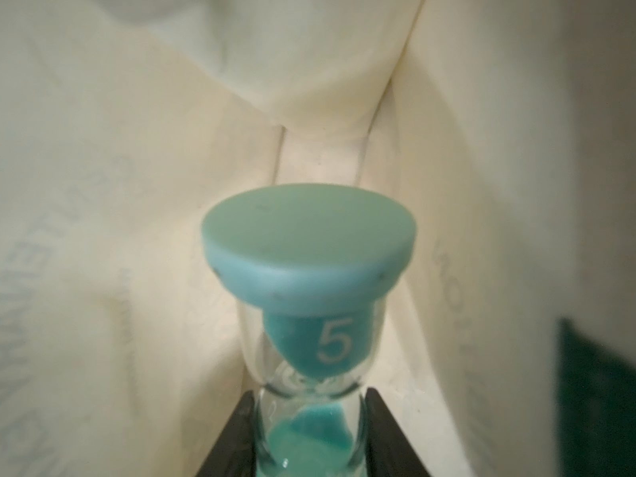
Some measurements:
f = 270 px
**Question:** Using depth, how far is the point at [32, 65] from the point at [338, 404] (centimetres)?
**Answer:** That's roughly 10.8 cm.

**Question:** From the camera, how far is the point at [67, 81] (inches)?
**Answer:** Around 2.6 in.

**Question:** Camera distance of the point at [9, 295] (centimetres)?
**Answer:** Close to 7.1 cm.

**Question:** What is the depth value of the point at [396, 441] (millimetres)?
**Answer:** 64 mm, roughly.

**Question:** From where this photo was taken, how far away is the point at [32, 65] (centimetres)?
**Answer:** It's about 6.0 cm away.

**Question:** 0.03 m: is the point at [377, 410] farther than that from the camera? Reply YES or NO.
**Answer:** YES.

